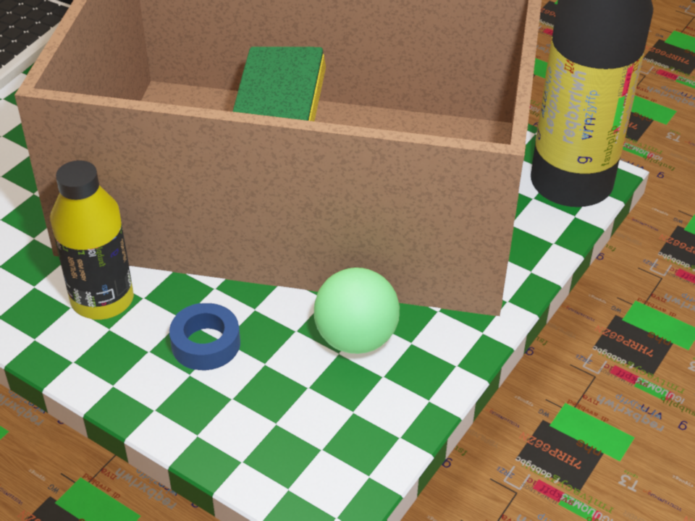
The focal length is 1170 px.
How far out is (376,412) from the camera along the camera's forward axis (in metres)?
0.879

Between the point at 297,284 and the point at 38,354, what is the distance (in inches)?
8.42

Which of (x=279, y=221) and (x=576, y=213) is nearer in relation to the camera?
(x=279, y=221)

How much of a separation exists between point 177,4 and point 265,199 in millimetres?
287

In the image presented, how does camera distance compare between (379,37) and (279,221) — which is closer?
(279,221)

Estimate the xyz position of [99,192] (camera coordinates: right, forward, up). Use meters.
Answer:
(-0.187, 0.879, 0.051)

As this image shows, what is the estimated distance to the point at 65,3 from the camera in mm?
1253

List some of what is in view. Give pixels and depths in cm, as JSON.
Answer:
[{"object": "bottle", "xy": [90, 244], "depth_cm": 88.4}]

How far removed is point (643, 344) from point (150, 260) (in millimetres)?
1112

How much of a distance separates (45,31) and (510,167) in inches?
23.05

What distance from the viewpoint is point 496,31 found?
3.451 feet

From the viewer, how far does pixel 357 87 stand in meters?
1.123

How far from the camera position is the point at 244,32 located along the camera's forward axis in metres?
1.102

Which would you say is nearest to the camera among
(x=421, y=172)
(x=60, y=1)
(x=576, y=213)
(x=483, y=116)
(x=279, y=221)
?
(x=421, y=172)

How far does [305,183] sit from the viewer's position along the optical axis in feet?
2.899

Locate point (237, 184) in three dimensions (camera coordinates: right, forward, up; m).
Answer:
(-0.085, 0.897, 0.059)

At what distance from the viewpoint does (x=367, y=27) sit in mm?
1073

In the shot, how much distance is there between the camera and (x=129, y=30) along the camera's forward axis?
3.538 feet
